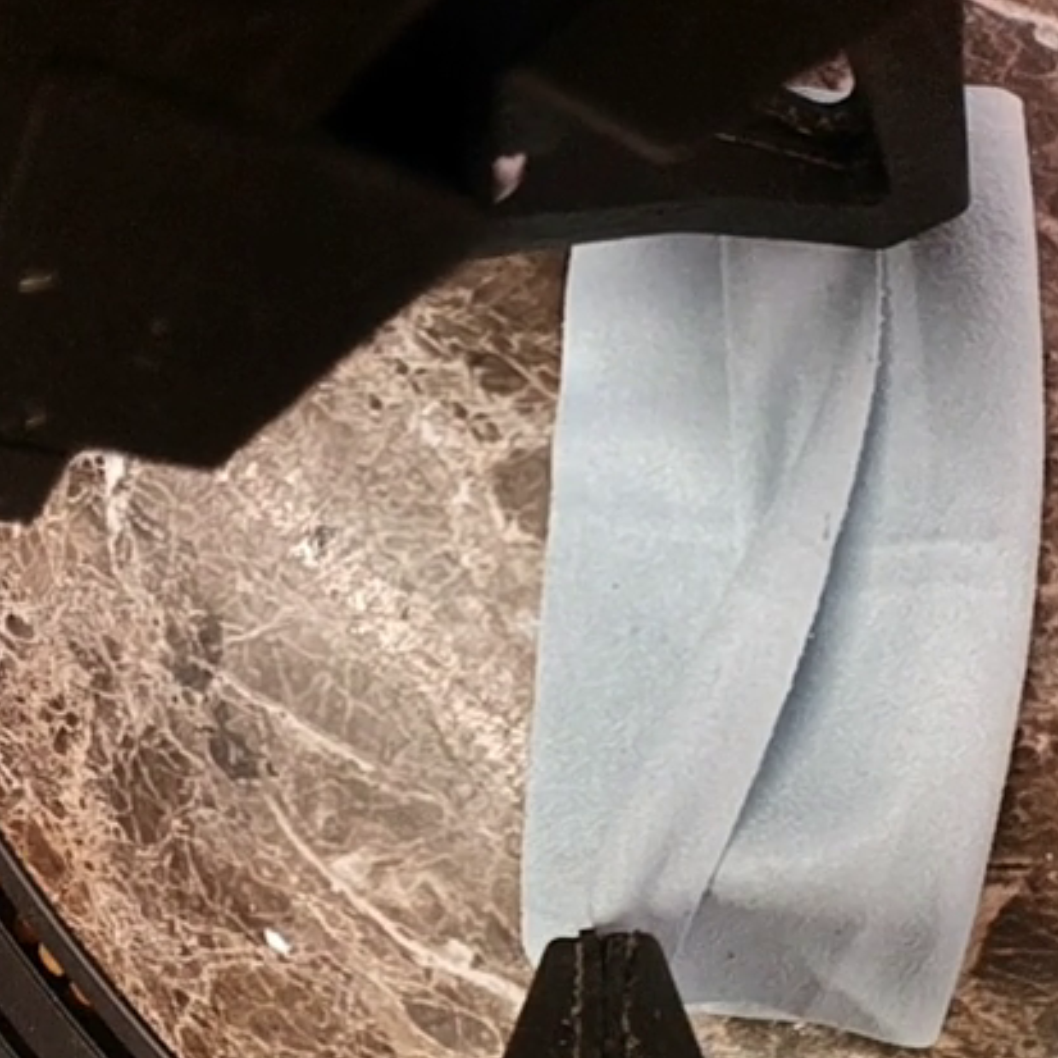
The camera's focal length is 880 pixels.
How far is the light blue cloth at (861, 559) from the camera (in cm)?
11.9
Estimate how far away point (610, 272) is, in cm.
11.9
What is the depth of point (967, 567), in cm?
10.8
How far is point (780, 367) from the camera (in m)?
0.113
